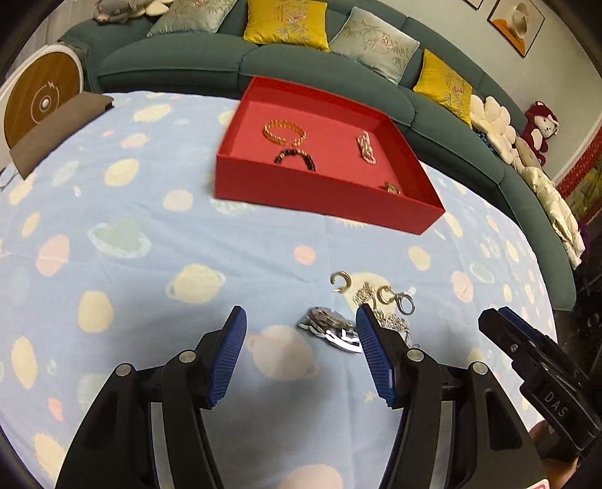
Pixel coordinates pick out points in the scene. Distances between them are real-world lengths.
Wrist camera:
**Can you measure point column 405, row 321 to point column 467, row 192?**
39.7 centimeters

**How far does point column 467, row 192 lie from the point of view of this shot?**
40.8 centimeters

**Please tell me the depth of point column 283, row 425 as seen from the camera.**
12.3 centimeters

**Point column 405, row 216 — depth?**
22.9 centimeters

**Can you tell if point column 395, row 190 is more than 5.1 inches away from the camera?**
yes

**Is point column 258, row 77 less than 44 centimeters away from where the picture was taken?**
yes

